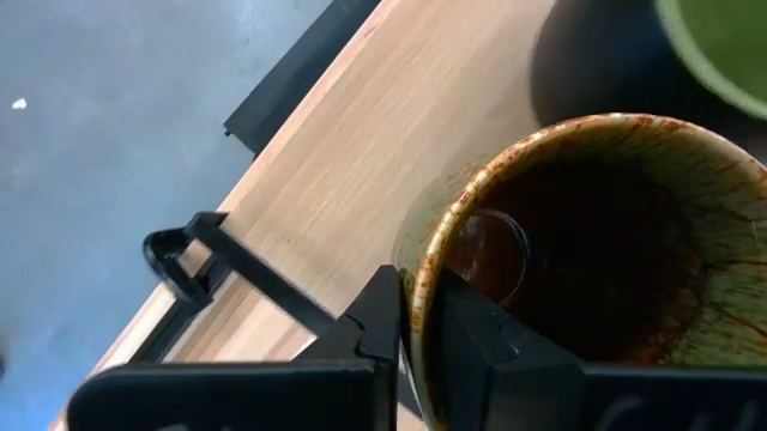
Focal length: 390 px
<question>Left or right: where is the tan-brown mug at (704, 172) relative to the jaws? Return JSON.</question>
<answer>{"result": "right"}</answer>
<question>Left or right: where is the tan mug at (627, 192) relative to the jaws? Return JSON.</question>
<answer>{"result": "right"}</answer>
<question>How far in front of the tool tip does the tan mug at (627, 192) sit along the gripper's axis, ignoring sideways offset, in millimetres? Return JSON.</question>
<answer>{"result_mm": 29}</answer>
